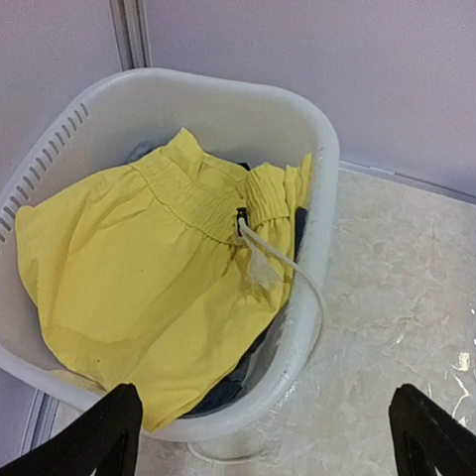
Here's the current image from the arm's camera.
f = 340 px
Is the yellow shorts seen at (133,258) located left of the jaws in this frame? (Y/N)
Y
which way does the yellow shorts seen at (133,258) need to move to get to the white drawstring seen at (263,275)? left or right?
right
